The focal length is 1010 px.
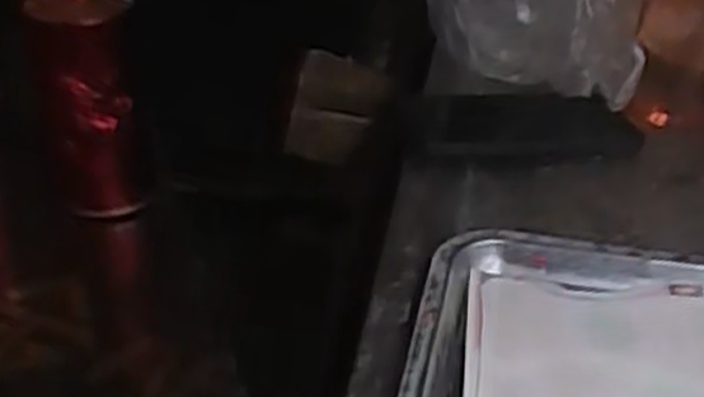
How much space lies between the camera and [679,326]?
51.3 centimetres

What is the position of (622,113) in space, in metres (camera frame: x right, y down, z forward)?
(0.200, -0.063, 0.729)

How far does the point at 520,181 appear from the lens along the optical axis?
65.0cm

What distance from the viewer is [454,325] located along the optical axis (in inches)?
19.79

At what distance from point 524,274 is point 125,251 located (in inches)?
17.71

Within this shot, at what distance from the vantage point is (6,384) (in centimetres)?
71.1

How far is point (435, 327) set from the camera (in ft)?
1.60

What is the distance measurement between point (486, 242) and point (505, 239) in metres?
0.01

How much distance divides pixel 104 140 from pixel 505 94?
33.1 centimetres

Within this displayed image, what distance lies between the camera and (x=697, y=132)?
27.90 inches

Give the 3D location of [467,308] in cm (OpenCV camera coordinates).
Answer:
(6.0, 5.7, 51.5)

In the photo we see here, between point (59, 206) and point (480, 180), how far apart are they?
0.41 m

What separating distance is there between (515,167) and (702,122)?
15.6cm

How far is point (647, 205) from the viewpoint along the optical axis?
63.2 centimetres

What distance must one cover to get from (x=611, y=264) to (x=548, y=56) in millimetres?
248

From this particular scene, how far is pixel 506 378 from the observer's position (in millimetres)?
478

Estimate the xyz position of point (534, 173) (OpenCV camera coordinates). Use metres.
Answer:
(0.120, -0.016, 0.655)

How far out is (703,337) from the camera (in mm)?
506
